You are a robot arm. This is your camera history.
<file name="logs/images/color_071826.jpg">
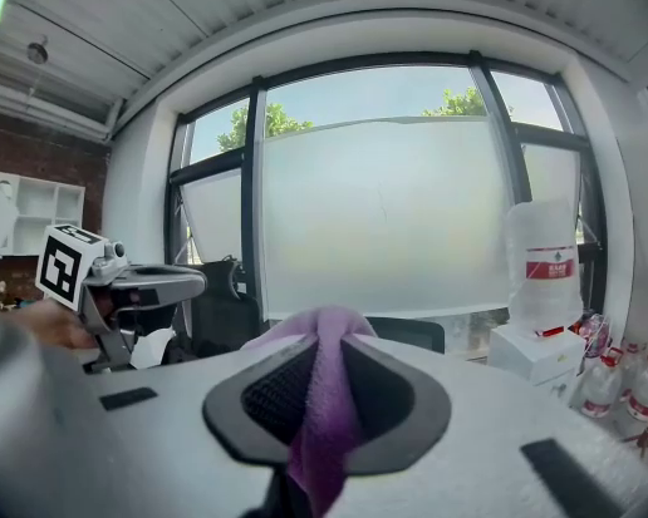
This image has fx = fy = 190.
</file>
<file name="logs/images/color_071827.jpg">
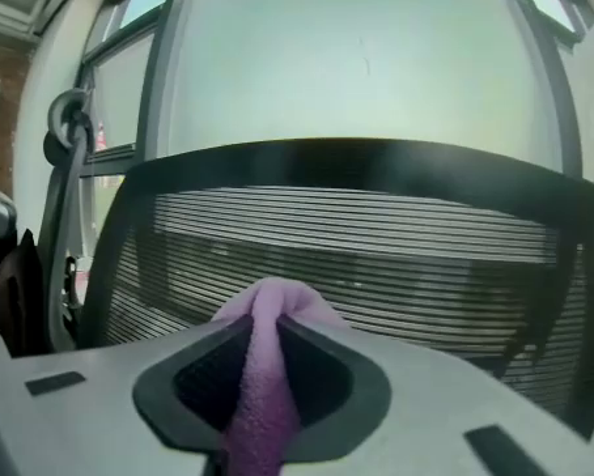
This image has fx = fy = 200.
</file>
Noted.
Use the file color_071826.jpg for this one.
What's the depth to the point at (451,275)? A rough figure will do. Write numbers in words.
one hundred centimetres
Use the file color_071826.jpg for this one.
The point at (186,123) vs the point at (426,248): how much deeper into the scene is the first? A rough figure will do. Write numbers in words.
thirty-nine centimetres
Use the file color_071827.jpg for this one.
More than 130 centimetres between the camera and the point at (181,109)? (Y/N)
N
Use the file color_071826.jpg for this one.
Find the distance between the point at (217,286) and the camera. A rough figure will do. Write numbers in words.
eighty-one centimetres
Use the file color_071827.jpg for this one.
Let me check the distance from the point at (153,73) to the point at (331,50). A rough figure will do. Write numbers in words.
seventy-three centimetres
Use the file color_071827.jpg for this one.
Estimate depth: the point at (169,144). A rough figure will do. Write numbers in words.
seventy centimetres
